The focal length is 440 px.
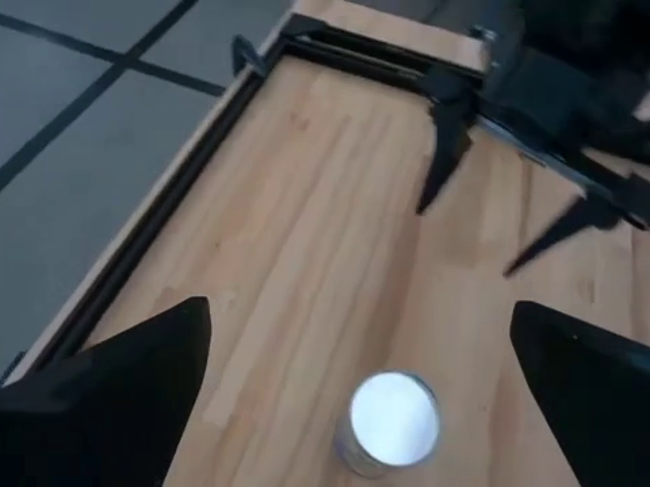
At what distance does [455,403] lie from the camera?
41.5cm

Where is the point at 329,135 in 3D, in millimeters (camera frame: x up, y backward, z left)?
(145, -593, -7)

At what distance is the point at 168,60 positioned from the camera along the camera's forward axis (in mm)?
2027

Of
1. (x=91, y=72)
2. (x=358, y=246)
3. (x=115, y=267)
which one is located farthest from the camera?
(x=91, y=72)

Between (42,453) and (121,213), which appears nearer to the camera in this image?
(42,453)

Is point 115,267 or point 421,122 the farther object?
point 421,122

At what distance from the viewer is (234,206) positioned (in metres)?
0.515

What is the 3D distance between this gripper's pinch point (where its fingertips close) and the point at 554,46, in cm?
24.9

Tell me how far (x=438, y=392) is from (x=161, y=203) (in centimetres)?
35.6

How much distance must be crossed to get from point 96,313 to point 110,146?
1.482 metres

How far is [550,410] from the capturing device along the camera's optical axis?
0.303 feet

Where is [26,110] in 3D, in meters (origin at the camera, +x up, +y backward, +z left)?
(0.537, -1.772, 1.201)

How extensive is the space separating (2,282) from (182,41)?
4.483 feet

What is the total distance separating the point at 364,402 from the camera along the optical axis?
1.038ft

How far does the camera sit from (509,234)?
0.529 m

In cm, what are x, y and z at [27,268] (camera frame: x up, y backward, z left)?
(-7.9, -138.5, 93.7)

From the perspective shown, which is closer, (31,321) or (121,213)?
(31,321)

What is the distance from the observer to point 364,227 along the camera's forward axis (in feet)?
1.690

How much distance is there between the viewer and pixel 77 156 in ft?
5.441

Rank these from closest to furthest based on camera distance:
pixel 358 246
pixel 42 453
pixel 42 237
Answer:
pixel 42 453 < pixel 358 246 < pixel 42 237

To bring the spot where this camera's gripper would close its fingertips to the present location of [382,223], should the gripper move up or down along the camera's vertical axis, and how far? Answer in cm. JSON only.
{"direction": "up", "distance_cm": 4.3}

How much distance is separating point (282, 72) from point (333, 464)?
531 mm

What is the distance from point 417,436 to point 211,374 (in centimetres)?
20.0

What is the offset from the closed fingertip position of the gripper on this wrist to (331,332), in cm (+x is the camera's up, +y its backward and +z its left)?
(-6.9, -33.3, 0.6)

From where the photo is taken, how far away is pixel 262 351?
1.396ft

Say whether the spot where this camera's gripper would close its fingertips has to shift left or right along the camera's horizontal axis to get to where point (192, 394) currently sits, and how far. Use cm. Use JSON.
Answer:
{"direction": "left", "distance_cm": 4.0}

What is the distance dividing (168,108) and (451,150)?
69.57 inches
